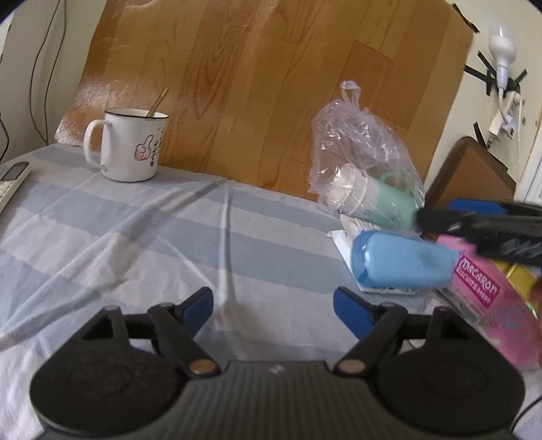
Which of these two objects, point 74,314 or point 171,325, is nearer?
point 171,325

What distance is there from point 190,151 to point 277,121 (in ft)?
0.530

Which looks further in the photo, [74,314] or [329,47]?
[329,47]

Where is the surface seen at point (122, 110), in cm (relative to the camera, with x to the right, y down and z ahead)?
(-22.4, -17.4, 28.4)

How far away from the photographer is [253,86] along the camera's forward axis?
0.383m

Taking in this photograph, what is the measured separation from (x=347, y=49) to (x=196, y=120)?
0.974ft

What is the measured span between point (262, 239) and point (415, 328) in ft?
0.635

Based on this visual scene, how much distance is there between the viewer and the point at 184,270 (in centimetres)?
18.2

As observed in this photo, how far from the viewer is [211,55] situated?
1.146ft

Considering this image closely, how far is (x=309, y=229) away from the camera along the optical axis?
313mm

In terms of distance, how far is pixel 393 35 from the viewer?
322 millimetres

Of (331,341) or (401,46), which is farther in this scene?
(401,46)

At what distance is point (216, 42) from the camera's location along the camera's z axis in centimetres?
33.7

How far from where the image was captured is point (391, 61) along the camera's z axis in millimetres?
354

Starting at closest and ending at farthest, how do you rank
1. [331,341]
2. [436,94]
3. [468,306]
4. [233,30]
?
[331,341], [468,306], [233,30], [436,94]

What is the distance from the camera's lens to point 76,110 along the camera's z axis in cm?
34.3

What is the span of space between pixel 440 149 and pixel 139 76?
2.084 feet

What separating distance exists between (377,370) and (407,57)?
20.34 inches

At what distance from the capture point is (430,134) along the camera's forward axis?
1.431 feet

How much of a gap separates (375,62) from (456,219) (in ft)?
1.235

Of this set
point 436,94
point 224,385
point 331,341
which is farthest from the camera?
point 436,94

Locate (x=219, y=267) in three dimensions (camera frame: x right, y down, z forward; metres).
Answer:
(-0.048, 0.030, 0.200)

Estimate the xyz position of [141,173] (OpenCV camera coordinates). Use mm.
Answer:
(-173, -73, 283)
